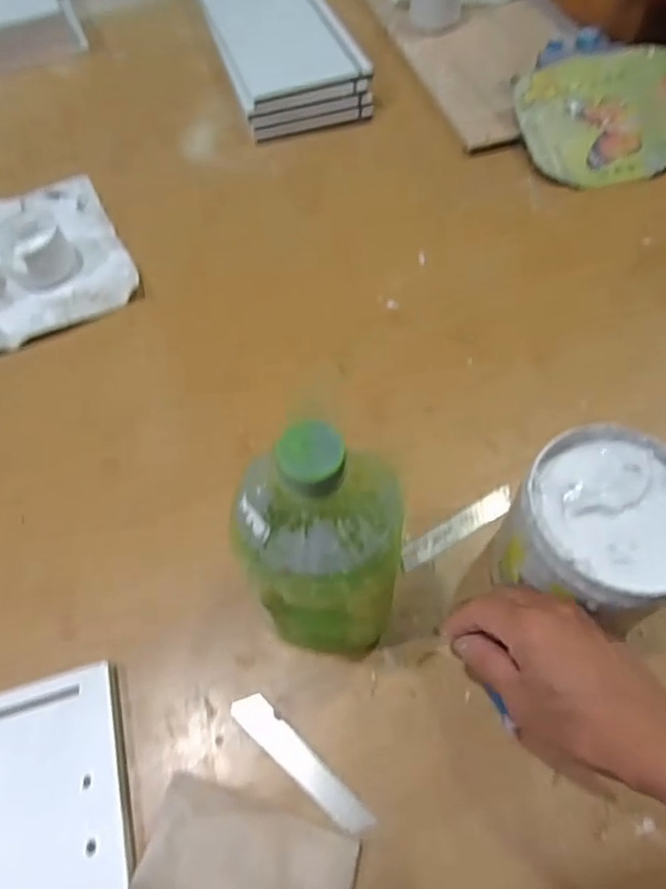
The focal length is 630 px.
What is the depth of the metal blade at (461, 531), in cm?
45.4
